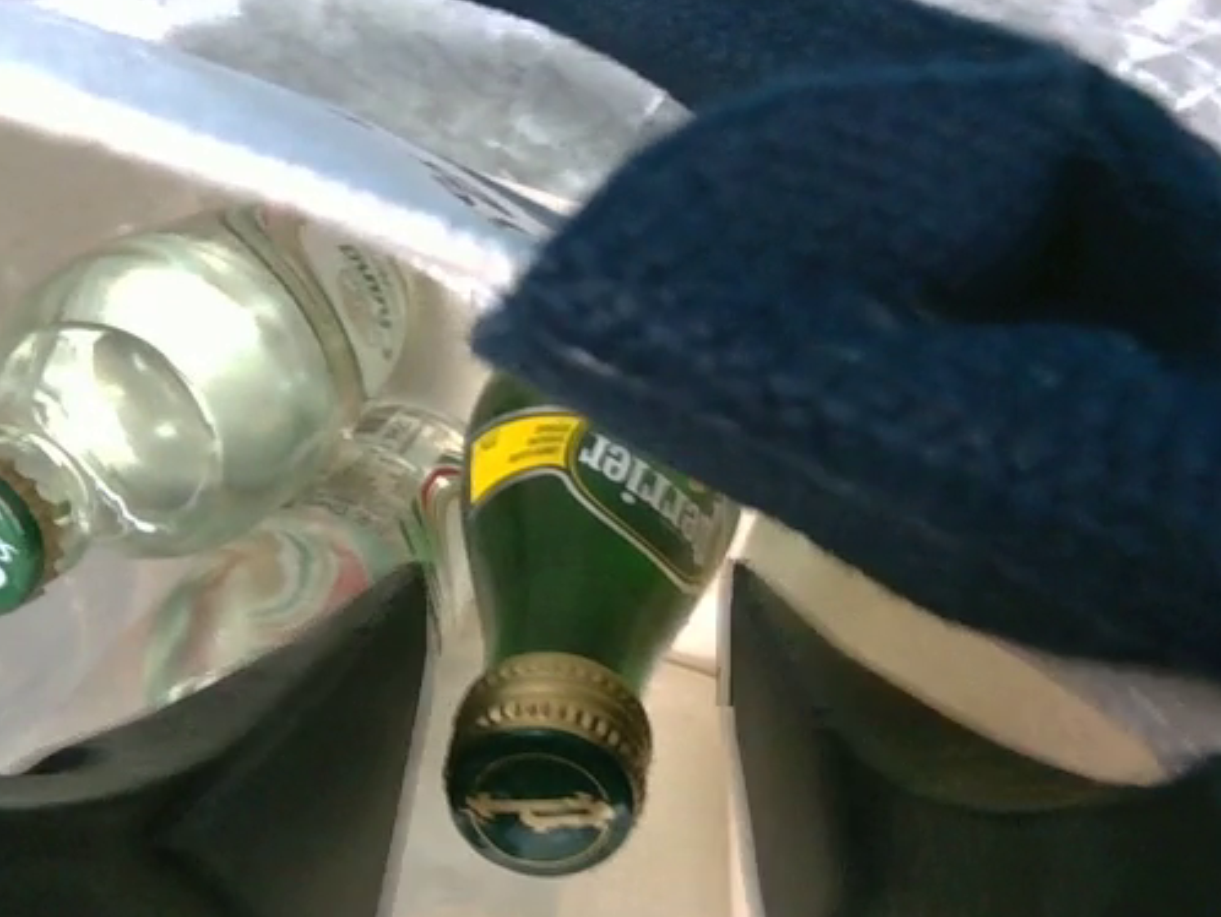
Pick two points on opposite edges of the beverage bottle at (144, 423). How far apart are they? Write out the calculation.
Actual span ~ 6.0 cm
Opposite edges: (10, 312), (259, 519)
Span in pixels = sqrt((259 - 10)**2 + (519 - 312)**2) = 324 px
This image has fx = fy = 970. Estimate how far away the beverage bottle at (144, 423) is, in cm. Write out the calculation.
Depth = focal length * actual span / span in pixels = 970 * 6.0 / 324 = 18.0 cm
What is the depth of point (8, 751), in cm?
19.9
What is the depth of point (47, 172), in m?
0.218
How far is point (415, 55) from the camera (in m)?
0.267
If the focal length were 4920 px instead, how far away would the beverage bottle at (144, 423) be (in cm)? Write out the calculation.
Depth = focal length * actual span / span in pixels = 4920 * 6.0 / 324 = 91.1 cm
